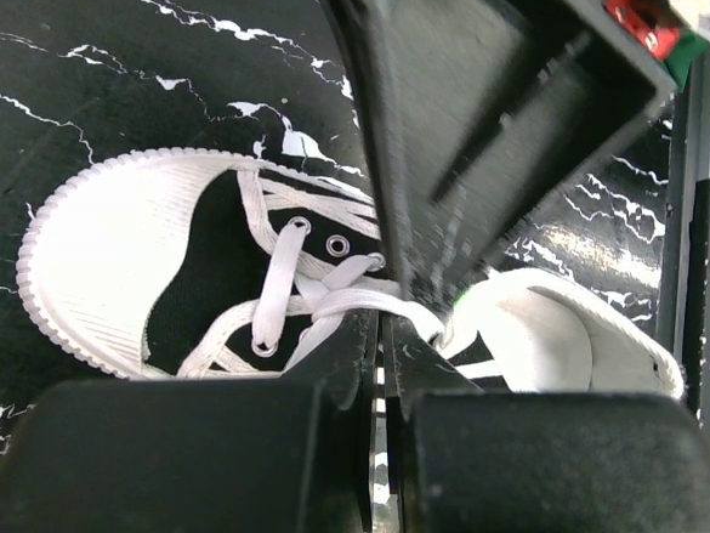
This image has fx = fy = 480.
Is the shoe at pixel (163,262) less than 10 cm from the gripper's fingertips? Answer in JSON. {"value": true}
